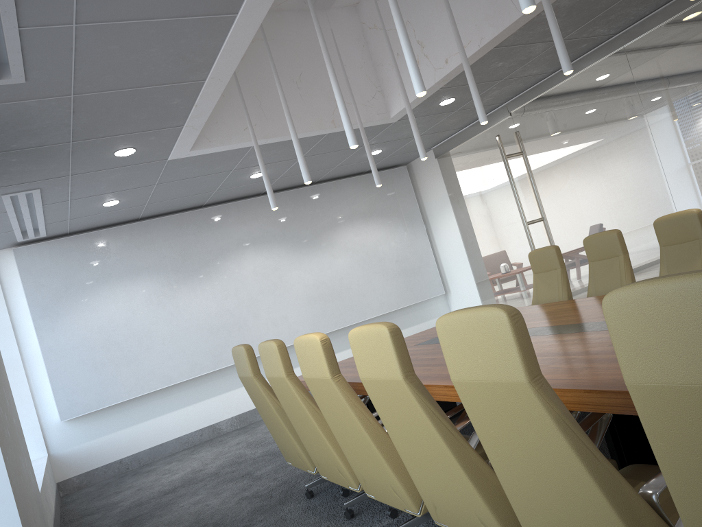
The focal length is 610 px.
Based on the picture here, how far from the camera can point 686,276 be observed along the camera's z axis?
4.55ft

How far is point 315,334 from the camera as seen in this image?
3466 millimetres

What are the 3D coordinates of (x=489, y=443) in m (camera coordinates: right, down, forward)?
(0.53, 0.69, 2.32)

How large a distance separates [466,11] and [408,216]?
17.5ft

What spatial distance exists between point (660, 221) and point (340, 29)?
4.48 m

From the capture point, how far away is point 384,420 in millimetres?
3055

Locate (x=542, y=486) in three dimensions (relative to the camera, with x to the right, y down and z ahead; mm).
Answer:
(685, 798, 2175)

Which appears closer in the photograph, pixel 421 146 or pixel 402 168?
pixel 421 146

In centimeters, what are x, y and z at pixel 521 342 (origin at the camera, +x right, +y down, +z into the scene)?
(55, 25, 195)

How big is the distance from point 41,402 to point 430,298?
644 cm

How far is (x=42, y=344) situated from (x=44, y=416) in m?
1.01

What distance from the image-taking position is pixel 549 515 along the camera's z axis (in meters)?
2.24

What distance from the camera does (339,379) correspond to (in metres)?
3.40

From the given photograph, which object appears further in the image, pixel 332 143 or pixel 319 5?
pixel 332 143

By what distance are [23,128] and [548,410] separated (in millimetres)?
4470

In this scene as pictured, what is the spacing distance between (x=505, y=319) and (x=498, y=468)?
74 centimetres

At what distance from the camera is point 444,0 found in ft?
17.6

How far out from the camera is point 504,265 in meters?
9.79

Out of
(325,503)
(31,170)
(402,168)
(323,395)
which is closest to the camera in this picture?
(323,395)

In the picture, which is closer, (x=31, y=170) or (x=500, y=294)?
(x=31, y=170)

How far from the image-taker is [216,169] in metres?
7.65

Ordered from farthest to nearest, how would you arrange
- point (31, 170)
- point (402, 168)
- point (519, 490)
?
point (402, 168), point (31, 170), point (519, 490)

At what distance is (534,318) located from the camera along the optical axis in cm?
511
